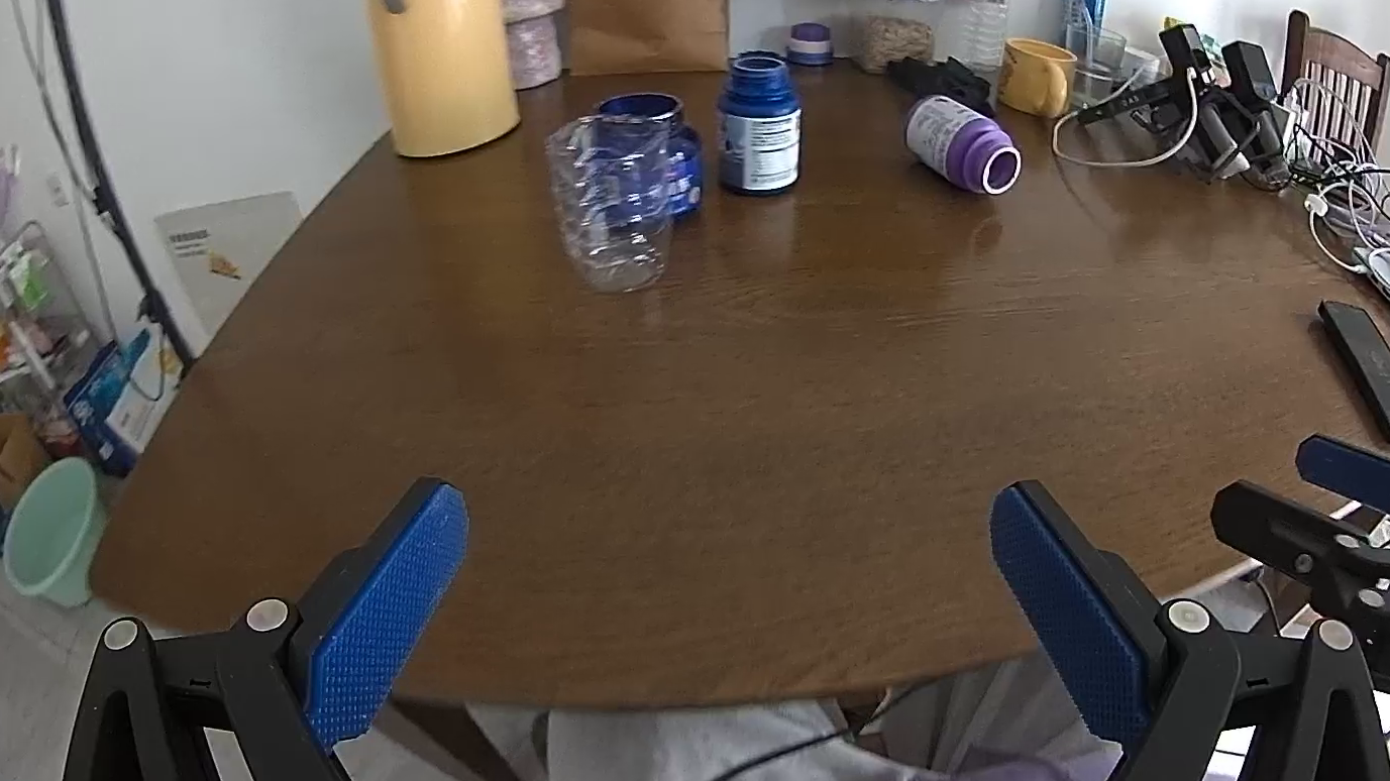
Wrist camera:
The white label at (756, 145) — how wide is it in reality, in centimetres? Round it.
6 centimetres
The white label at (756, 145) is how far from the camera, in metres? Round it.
0.45 metres
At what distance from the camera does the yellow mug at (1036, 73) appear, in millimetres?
626 millimetres
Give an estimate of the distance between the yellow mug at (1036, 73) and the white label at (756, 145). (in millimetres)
411 millimetres
